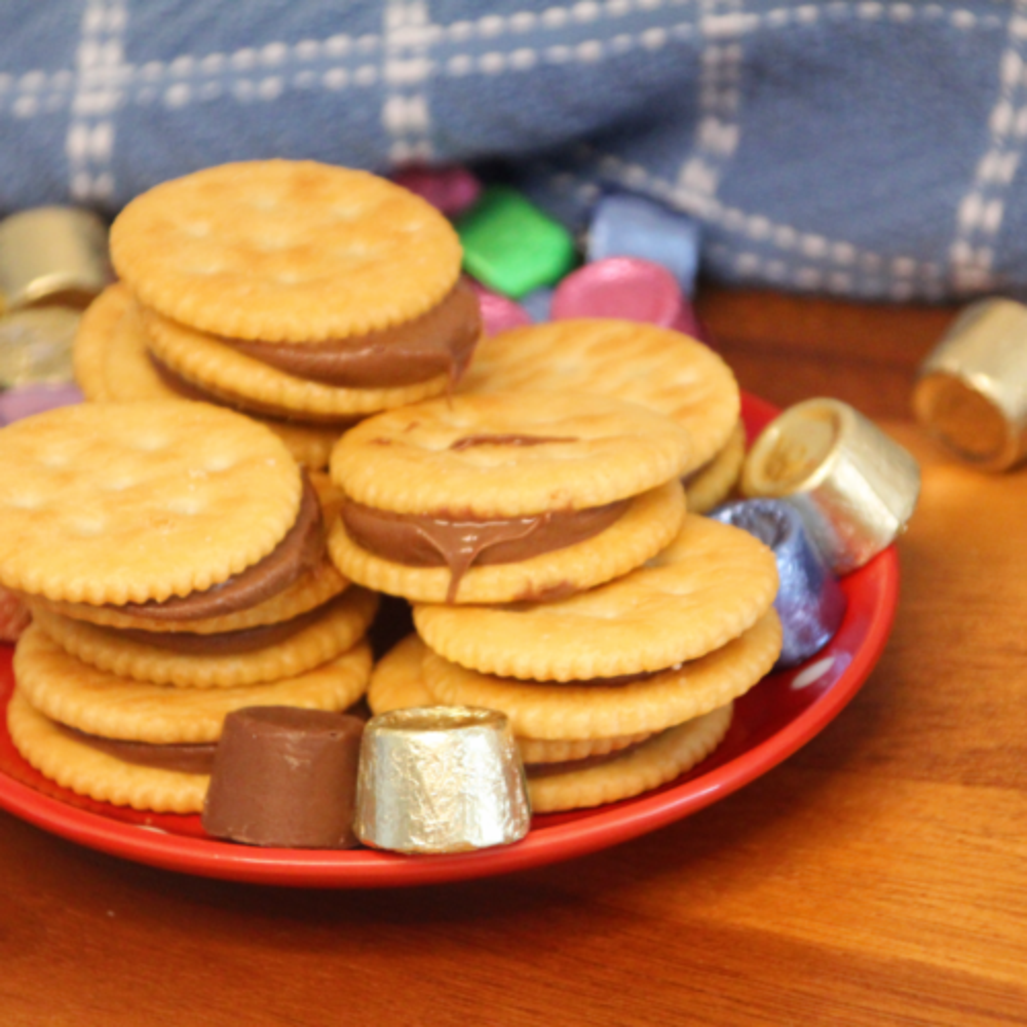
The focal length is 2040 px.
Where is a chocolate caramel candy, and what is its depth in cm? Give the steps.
Location: (286, 779)
Opposite edges: (204, 808), (358, 752)
Size in pixels = sqrt((358 - 204)^2 + (808 - 752)^2) = 164 px
Physical size ≈ 2.0 cm
Distance from the camera = focal length * physical size / size in pixels = 2040 * 2.0 / 164 = 24.9 cm
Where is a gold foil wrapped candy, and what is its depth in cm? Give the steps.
Location: (837, 479)
Opposite edges: (771, 424), (900, 533)
Size in pixels = sqrt((900 - 771)^2 + (533 - 424)^2) = 169 px
Physical size ≈ 2.4 cm
Distance from the camera = focal length * physical size / size in pixels = 2040 * 2.4 / 169 = 29.0 cm
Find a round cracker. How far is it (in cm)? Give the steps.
Location: (535, 572)
Opposite edges: (346, 576), (674, 535)
Size in pixels = sqrt((674 - 346)^2 + (576 - 535)^2) = 331 px
Physical size ≈ 4.2 cm
Distance from the camera = focal length * physical size / size in pixels = 2040 * 4.2 / 331 = 25.9 cm
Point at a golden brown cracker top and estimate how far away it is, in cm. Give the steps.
Location: (508, 454)
Opposite edges: (331, 463), (689, 446)
Size in pixels = sqrt((689 - 331)^2 + (463 - 446)^2) = 358 px
Physical size ≈ 4.7 cm
Distance from the camera = focal length * physical size / size in pixels = 2040 * 4.7 / 358 = 26.8 cm
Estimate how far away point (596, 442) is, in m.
0.267
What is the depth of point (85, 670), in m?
0.268
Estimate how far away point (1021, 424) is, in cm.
33.6
